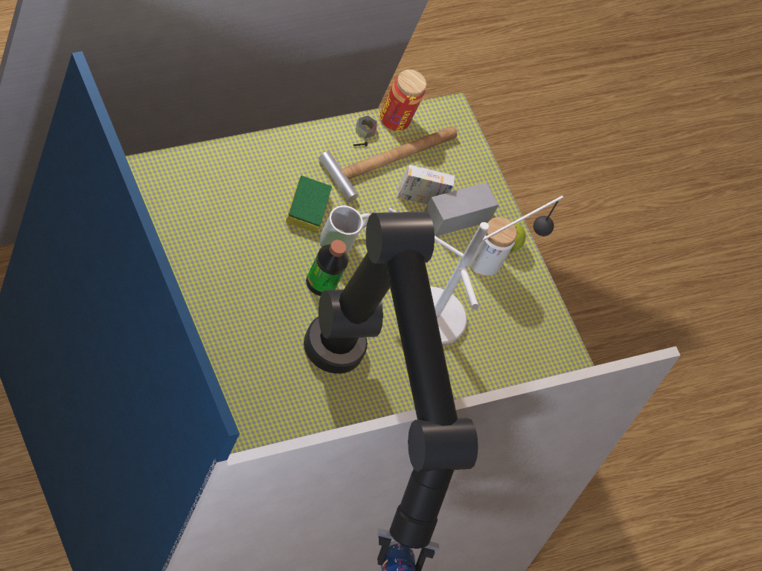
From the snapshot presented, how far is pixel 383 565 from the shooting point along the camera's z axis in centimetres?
490.6

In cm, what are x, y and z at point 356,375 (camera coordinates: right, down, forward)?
(-4.8, 17.1, 523.6)

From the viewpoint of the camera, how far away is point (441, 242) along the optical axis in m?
5.171

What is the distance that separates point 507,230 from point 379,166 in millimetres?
314

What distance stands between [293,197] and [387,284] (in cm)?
49.1

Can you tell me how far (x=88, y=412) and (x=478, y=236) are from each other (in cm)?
84.6

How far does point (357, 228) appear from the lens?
5349 millimetres

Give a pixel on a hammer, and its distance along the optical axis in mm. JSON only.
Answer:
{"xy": [379, 160], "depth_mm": 5489}

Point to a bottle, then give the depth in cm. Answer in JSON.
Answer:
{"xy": [327, 268], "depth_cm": 523.2}

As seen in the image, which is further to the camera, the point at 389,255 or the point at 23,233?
the point at 23,233

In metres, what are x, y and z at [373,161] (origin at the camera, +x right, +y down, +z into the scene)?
(-0.014, -0.248, 5.482)

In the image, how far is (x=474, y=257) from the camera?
5.410 metres

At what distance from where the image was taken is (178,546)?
16.373 ft

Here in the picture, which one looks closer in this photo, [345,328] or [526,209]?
[345,328]

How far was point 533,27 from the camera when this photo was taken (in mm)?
6699

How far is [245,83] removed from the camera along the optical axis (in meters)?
5.761

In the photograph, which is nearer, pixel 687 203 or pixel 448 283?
pixel 448 283

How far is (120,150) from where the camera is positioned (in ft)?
16.063

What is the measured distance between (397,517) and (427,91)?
1858 millimetres
